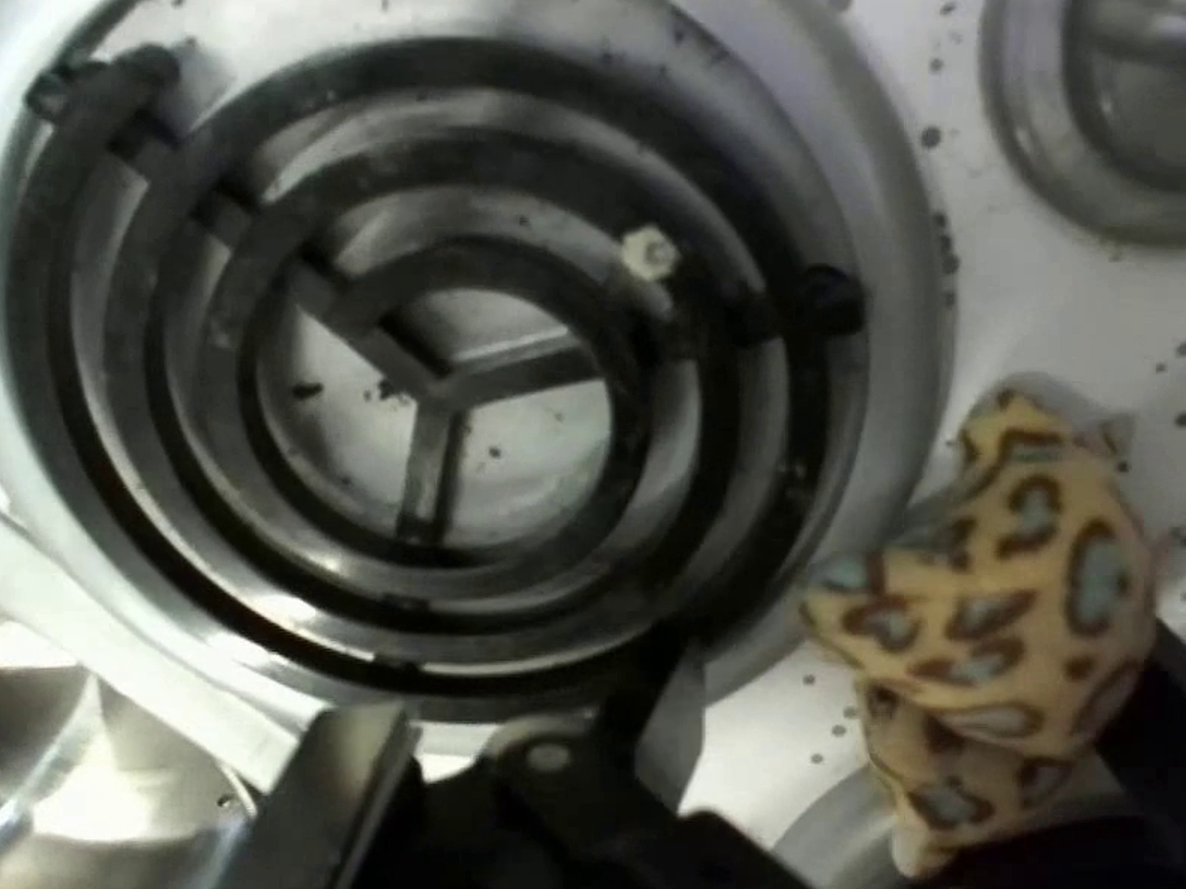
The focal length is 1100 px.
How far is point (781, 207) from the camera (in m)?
0.144
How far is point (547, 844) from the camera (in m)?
0.106
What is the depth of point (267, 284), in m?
0.144
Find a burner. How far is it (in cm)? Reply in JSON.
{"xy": [394, 251], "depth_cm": 14.6}
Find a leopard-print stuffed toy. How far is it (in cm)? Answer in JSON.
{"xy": [988, 623], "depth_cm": 13.7}
